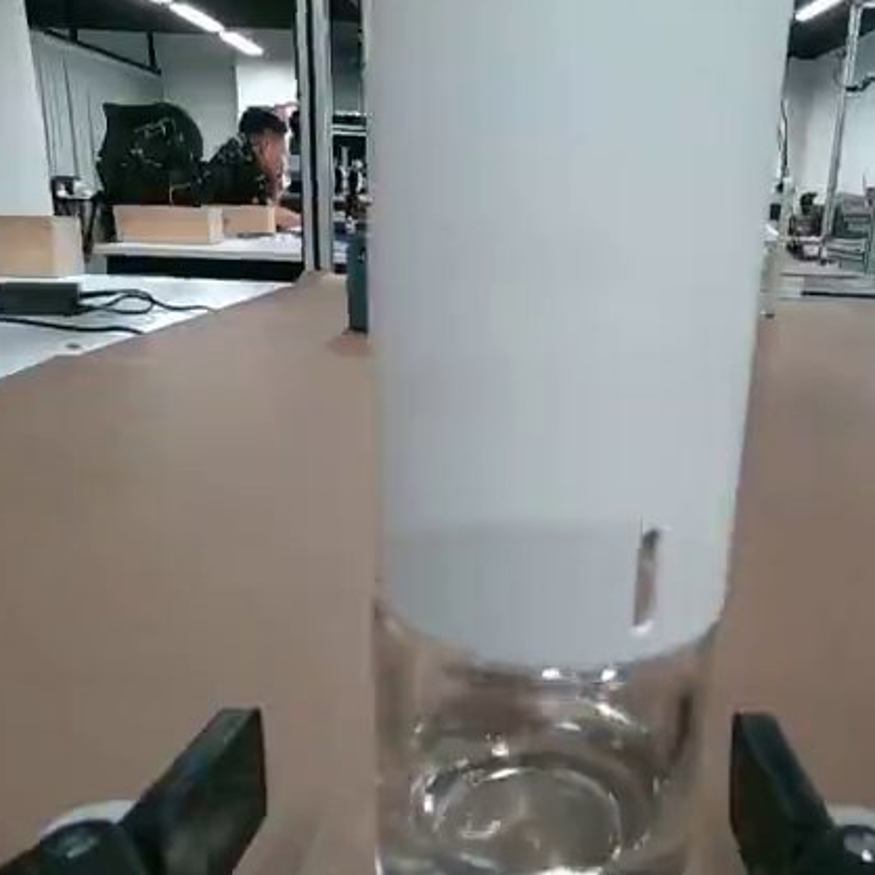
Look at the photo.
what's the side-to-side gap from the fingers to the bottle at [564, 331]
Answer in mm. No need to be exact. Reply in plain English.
Around 11 millimeters right.
